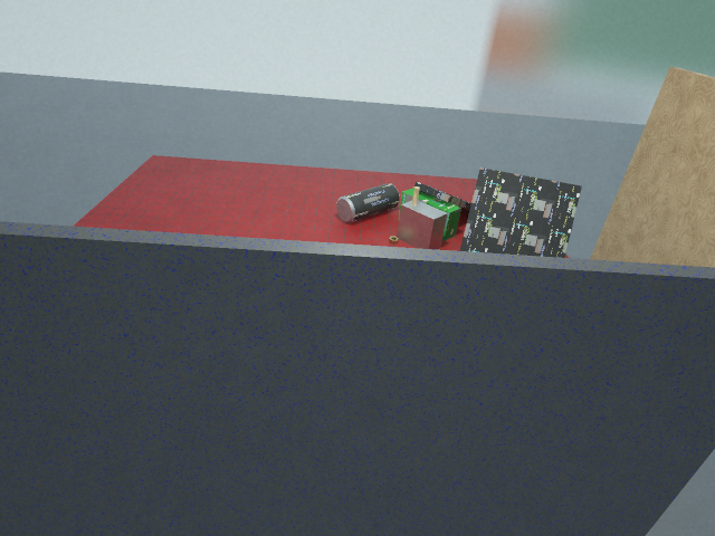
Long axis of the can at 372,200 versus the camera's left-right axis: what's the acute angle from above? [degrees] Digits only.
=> 43
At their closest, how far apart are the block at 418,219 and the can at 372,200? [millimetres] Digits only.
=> 76
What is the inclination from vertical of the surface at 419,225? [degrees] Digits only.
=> 0
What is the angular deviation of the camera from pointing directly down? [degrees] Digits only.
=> 58
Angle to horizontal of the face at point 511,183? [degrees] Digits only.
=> 55
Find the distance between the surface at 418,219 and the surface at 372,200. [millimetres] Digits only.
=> 126
